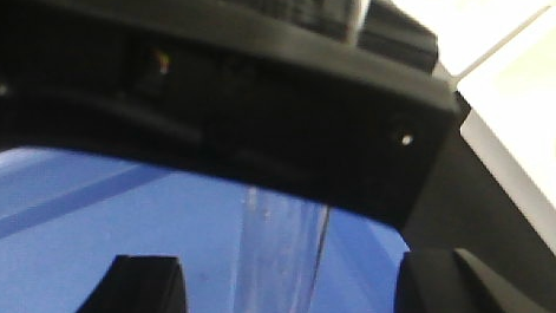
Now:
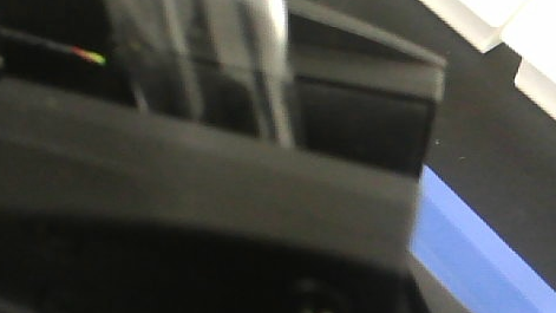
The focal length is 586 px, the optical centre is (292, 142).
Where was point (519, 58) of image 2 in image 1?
[469, 108]
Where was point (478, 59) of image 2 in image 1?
hidden
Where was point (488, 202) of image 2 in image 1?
[417, 234]
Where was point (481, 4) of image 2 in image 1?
[444, 52]
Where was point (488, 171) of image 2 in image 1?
[422, 206]
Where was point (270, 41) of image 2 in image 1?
moved
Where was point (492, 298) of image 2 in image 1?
out of view
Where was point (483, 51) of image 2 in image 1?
hidden
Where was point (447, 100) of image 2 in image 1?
hidden
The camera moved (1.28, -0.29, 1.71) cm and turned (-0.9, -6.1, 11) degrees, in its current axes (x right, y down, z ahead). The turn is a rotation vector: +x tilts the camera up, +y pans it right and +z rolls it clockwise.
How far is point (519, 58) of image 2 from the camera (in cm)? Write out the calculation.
Match in image 1: (469, 108)
Lens distortion: small
Corrected for the turn = (469, 108) rotated by (0.9, 6.1, -11) degrees = (528, 57)
Shift in x = 528 - 519 = 9 px, too small to triangulate
Estimated depth ~ 42.9 cm
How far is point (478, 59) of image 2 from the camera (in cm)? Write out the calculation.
Match in image 1: hidden, so can't triangulate
Estimated depth ~ 42.9 cm
